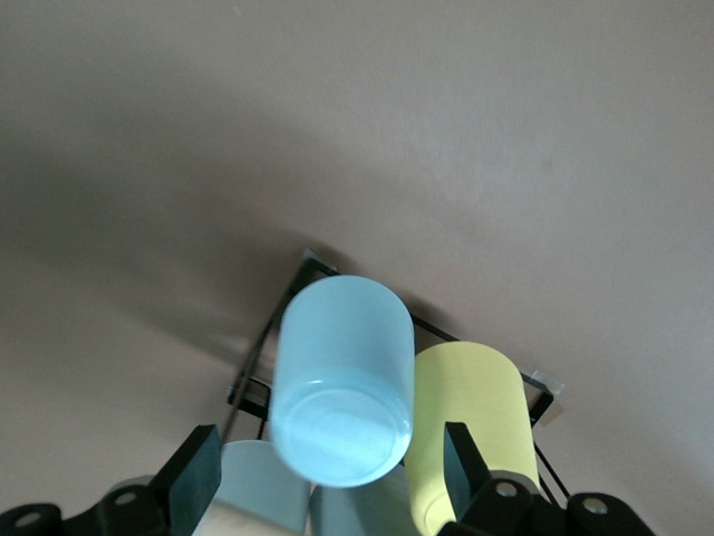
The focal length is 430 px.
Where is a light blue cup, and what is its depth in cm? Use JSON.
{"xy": [343, 385], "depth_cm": 16.8}
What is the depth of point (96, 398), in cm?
33.7
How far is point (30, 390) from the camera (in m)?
0.332
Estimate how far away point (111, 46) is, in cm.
26.4
